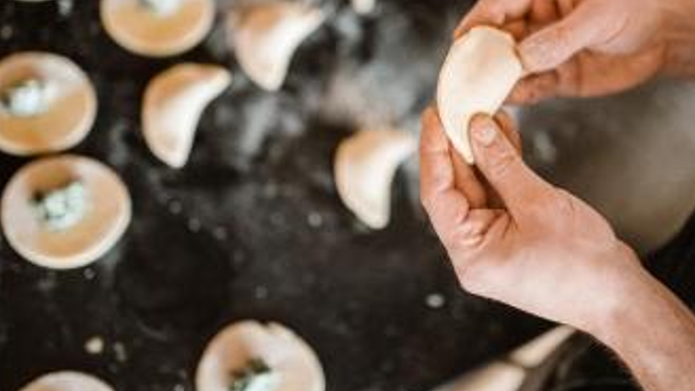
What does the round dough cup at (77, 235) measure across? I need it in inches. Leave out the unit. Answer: 3.2
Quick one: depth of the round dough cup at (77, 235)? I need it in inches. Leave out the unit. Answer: 34.7
